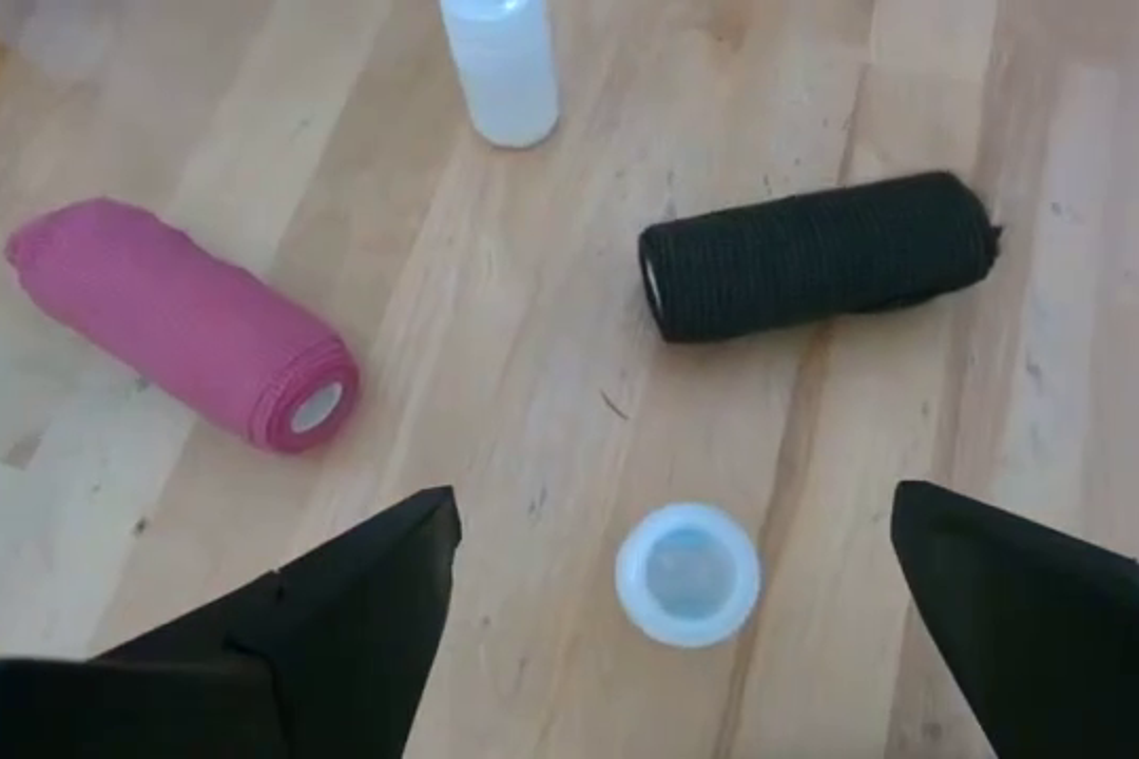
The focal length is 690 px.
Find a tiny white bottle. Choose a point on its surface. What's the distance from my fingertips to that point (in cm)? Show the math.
Where the fingertips would meet: pixel (678, 506), depth ≈ 11.0 cm
Tiny white bottle: pixel (498, 34), depth ≈ 19.8 cm
Ahead = object depth - fingertip depth = 19.8 - 11.0 = 8.8 cm
Right of the fingertips ≈ -4.4 cm
Down from the fingertips ≈ -12.2 cm
Distance = √(ahead² + right² + down²) = √(8.8² + (-4.4)² + (-12.2)²) = 15.7 cm
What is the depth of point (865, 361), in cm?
22.2
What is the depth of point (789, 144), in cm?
24.7
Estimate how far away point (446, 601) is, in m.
0.099
